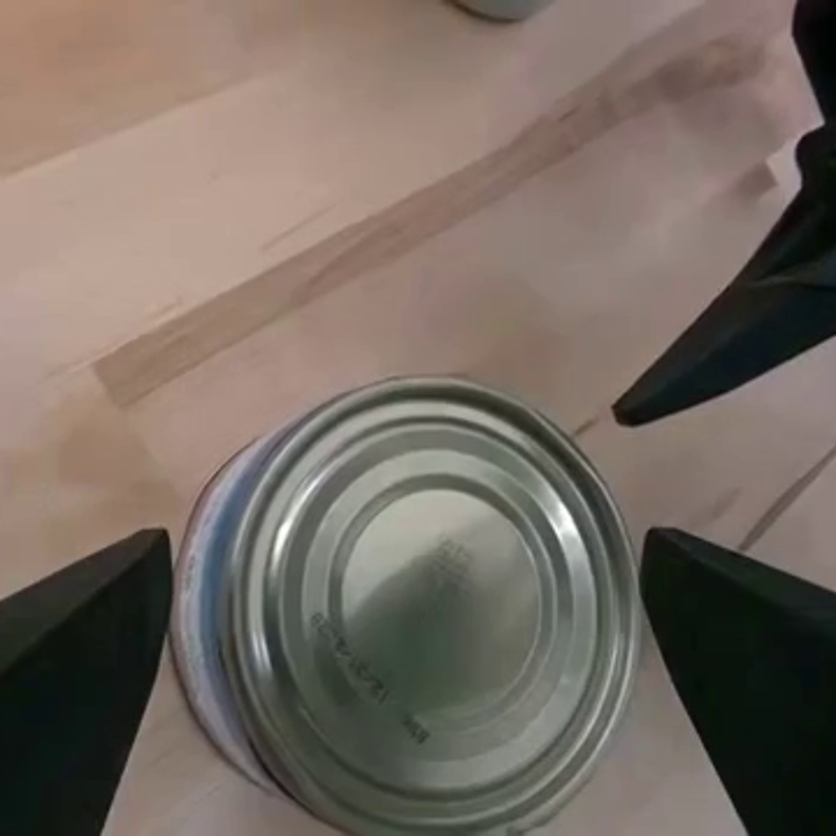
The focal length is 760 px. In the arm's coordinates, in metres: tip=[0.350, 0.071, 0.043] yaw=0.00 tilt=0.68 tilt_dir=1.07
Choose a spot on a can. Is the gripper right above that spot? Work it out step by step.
Can: pixel (405, 597)
Going straight down, the gripper lands at: (372, 562)
Error right in the image: about 0.005 m
Error up in the image: about -0.006 m
Image right, in the arm's axes = (cos(yaw), sin(yaw)) = (cos(0.00), sin(0.00)) = (1.000, 0.000)
Image up, in the arm's axes = (-sin(yaw), cos(yaw)) = (0.000, 1.000)
Move = error right * image right + error up * image up = 0.005 * (1.000, 0.000) + (-0.006) * (0.000, 1.000) = (0.005, -0.006) m
Target = tip + move = (0.350, 0.071) + (0.005, -0.006) = (0.355, 0.065) m
Distance to move = sqrt(0.005^2 + (-0.006)^2) = 0.008 m
Lined up (within 0.02 m)? 0.008 < 0.02, so yes
